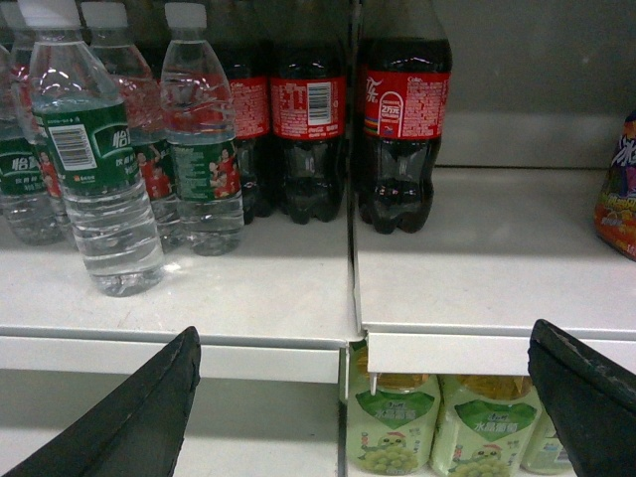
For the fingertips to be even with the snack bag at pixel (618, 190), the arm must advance 0.291 m.
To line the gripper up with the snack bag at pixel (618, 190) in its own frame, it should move 0.274 m right and 0.074 m down.
